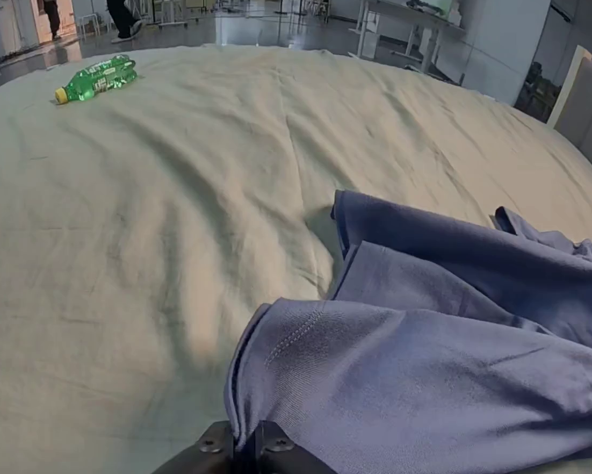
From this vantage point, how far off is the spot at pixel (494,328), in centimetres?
about 17.3 cm

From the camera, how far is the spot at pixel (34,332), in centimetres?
about 13.7 cm

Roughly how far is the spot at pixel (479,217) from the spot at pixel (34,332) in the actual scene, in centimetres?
about 40.4 cm

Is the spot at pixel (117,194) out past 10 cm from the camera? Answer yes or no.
yes

